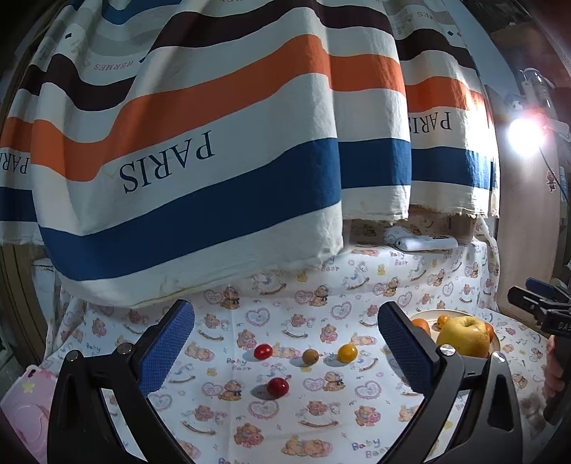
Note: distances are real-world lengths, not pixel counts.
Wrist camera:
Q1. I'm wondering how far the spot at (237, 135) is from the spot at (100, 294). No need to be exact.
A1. 247 mm

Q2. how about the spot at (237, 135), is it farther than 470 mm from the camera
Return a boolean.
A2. false

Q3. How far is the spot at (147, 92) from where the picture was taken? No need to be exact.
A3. 180 mm

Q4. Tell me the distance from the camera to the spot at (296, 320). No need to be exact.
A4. 318 mm

